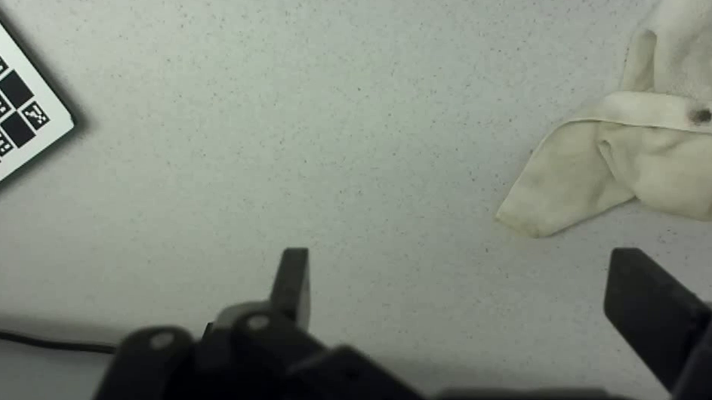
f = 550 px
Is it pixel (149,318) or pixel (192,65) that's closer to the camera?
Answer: pixel (192,65)
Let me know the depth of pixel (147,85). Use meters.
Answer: 0.535 m
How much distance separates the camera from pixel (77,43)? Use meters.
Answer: 0.529 m
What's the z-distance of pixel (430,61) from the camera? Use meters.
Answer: 0.471 m
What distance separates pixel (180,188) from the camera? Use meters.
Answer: 0.583 m
